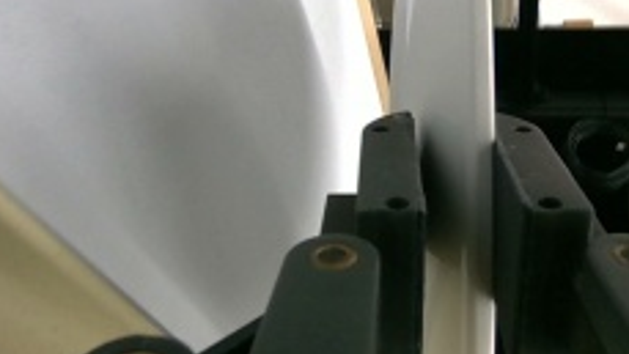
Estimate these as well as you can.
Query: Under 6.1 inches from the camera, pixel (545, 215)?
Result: Yes
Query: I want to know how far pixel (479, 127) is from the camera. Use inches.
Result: 3.6 inches
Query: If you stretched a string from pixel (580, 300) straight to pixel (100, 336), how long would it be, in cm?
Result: 10.7 centimetres
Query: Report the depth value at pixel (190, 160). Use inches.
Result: 7.1 inches
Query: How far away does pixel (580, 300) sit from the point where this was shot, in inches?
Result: 2.7 inches
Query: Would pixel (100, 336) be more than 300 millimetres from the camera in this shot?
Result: No
